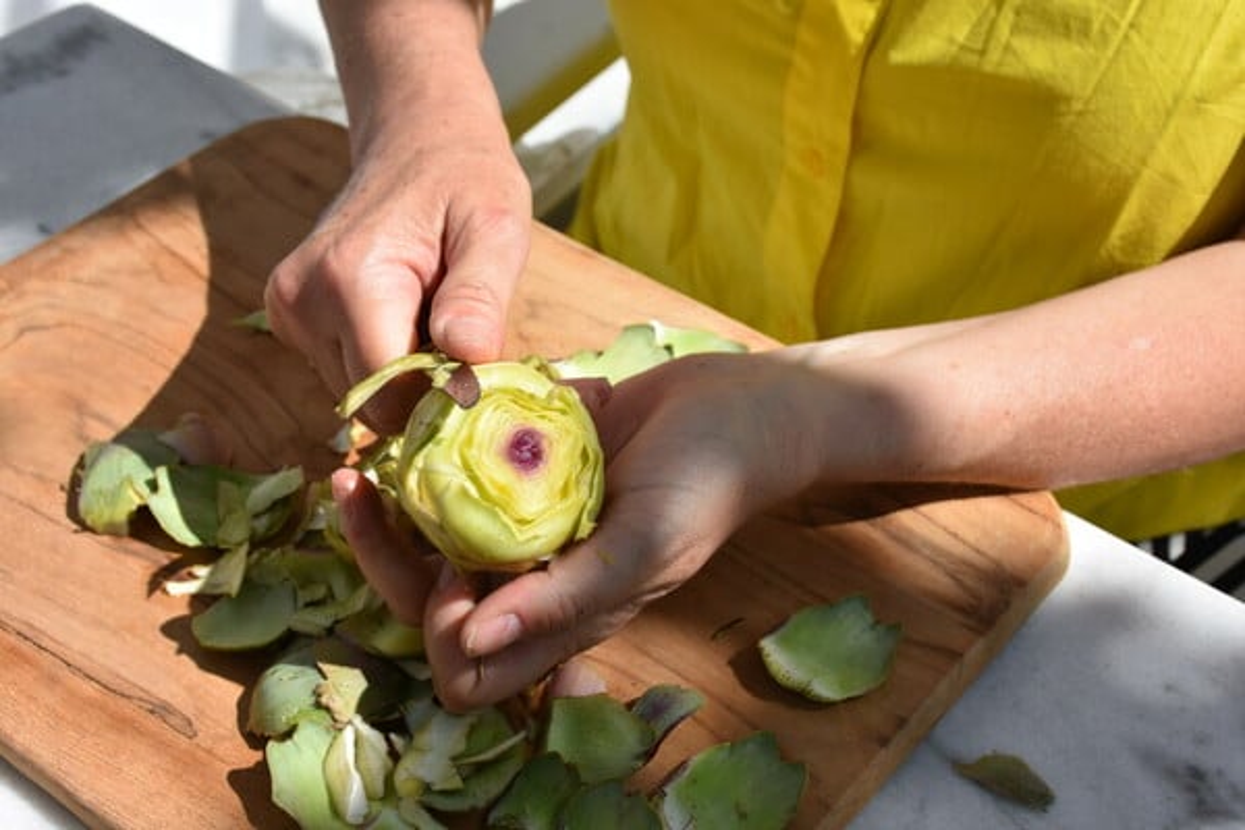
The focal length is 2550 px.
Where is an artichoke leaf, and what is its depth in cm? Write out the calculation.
Position in the image: (831, 650)
Edge pixels: (762, 658), (899, 640)
Span in the image = sqrt((899 - 762)^2 + (658 - 640)^2) = 138 px
True span: about 4.5 cm
Depth = focal length * true span / span in the image = 2550 * 4.5 / 138 = 83.2 cm
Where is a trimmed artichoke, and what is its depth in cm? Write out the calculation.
Position in the image: (494, 461)
Edge pixels: (382, 368), (586, 536)
Span in the image = sqrt((586 - 382)^2 + (536 - 368)^2) = 264 px
True span: about 7.9 cm
Depth = focal length * true span / span in the image = 2550 * 7.9 / 264 = 76.3 cm
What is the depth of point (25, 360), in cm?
93.2
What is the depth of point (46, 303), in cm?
95.2
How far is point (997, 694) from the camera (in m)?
0.847
